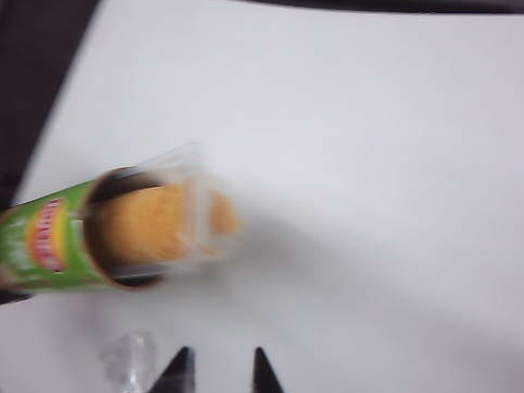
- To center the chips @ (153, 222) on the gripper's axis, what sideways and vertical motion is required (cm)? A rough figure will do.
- 5 centimetres left and 7 centimetres down.
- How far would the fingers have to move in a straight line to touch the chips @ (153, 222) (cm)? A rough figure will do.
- Approximately 16 centimetres.
